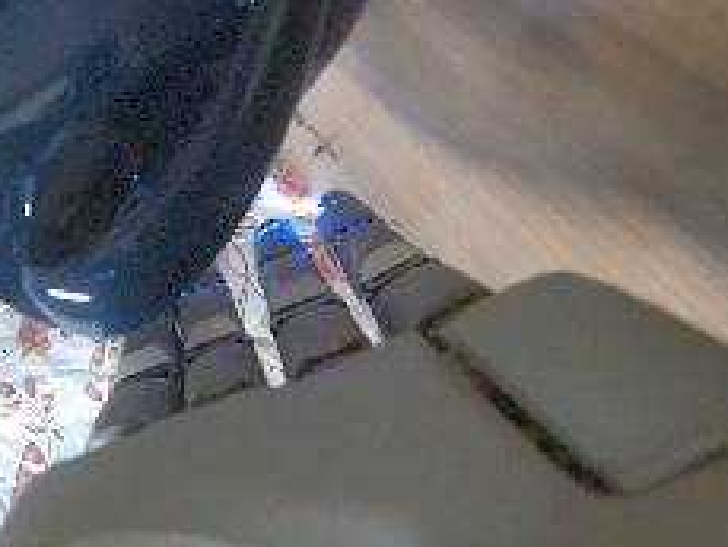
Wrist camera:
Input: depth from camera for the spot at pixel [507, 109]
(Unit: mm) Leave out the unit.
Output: 162
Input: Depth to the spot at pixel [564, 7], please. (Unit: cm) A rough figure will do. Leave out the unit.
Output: 12
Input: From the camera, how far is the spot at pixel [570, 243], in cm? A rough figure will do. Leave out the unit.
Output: 19
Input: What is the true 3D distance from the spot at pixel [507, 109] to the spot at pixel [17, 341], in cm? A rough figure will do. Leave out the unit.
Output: 68
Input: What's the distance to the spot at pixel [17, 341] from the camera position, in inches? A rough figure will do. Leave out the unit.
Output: 28
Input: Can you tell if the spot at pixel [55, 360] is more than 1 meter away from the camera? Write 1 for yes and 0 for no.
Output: 0
